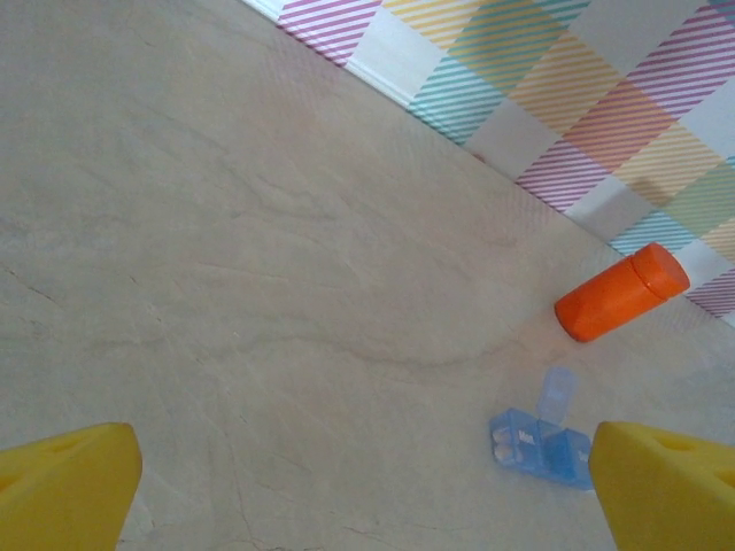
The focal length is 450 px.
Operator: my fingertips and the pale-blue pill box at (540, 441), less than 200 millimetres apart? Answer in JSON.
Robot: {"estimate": false}
